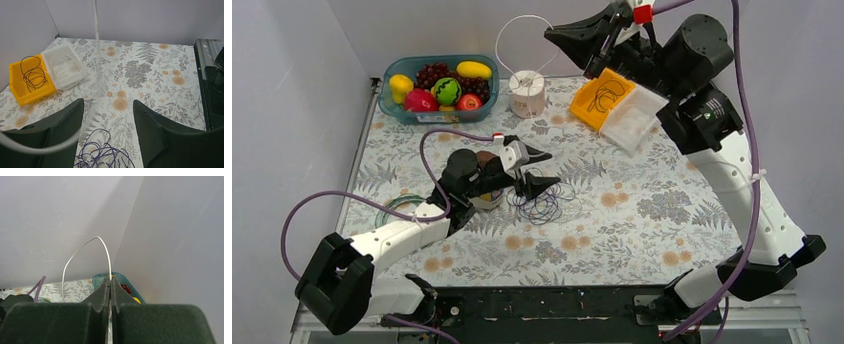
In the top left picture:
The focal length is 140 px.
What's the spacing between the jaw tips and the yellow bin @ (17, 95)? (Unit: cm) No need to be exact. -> Roughly 40 cm
